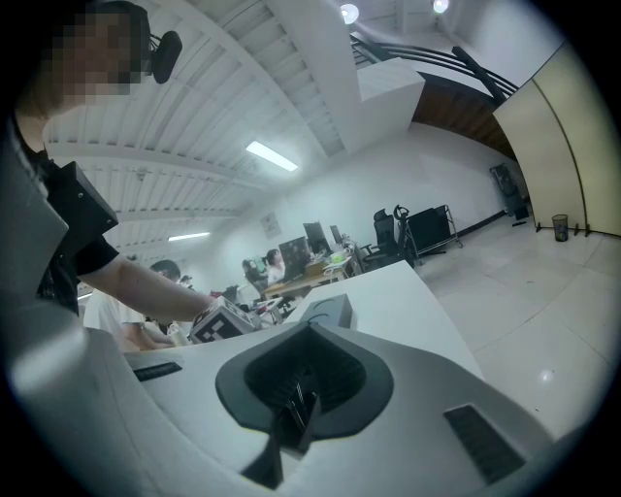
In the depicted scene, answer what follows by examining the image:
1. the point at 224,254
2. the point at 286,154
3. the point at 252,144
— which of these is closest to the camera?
the point at 252,144

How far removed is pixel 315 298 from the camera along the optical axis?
898 millimetres

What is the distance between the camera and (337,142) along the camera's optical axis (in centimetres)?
325.3

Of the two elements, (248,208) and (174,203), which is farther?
(248,208)

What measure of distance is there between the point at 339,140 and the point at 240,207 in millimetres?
3650

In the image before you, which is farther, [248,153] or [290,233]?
[290,233]

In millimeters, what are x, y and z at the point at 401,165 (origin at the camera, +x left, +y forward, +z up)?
(-2279, 2891, 1962)

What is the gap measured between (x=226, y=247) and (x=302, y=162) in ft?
12.764

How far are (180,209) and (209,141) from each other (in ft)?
7.430

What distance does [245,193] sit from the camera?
4062mm

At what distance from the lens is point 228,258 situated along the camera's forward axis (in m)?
5.036

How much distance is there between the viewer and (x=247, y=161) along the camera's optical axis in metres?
2.786

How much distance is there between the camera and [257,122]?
1.918 meters

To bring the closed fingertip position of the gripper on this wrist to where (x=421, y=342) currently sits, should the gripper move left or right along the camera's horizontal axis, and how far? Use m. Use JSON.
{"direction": "right", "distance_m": 0.304}

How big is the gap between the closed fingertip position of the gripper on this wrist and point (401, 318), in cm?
47.1

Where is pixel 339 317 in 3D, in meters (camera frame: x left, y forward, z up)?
(-0.104, 0.435, -0.228)

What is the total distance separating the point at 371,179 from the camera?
10.515 feet

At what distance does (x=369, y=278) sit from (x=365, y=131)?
334.0 cm

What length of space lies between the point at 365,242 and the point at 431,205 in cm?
184.9

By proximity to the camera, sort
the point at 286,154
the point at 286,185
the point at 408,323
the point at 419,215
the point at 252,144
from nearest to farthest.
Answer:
the point at 408,323 → the point at 252,144 → the point at 419,215 → the point at 286,154 → the point at 286,185

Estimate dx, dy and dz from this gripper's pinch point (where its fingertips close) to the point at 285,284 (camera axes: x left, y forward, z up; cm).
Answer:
(25.9, 171.4, -43.3)

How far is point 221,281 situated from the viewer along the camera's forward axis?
5.338 meters

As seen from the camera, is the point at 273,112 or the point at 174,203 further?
the point at 174,203

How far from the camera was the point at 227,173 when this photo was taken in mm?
2645

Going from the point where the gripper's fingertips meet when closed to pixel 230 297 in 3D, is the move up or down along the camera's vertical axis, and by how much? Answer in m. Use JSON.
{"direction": "down", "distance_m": 0.371}

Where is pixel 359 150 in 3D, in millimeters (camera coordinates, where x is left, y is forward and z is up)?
(-1344, 3203, 2438)

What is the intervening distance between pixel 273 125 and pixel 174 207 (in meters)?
3.057
